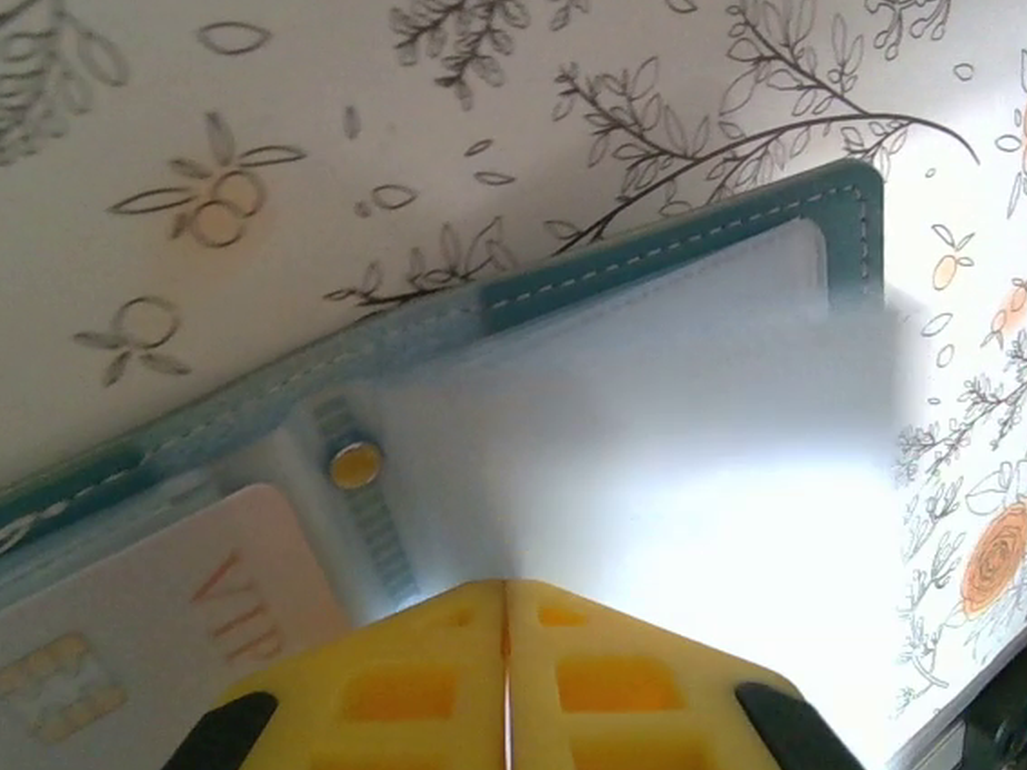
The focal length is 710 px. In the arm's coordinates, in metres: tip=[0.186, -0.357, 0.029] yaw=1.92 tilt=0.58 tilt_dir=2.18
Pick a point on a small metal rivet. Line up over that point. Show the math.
Small metal rivet: at (354, 468)
Spot straight below the gripper: (464, 570)
Offset right in the picture ≈ -0.015 m
Offset up in the picture ≈ 0.021 m
Picture right, in the arm's axes = (cos(yaw), sin(yaw)) = (cos(1.92), sin(1.92)) = (-0.342, 0.940)
Picture up, in the arm's axes = (-sin(yaw), cos(yaw)) = (-0.940, -0.342)
Move = offset right × picture right + offset up × picture up = -0.015 × (-0.342, 0.940) + 0.021 × (-0.940, -0.342) = (-0.015, -0.021) m
Target = tip + move = (0.186, -0.357) + (-0.015, -0.021) = (0.171, -0.378) m
Length of the move = √((-0.015)² + (-0.021)²) = 0.026 m
Lined up already (within 0.02 m)? 0.026 ≥ 0.02, so no
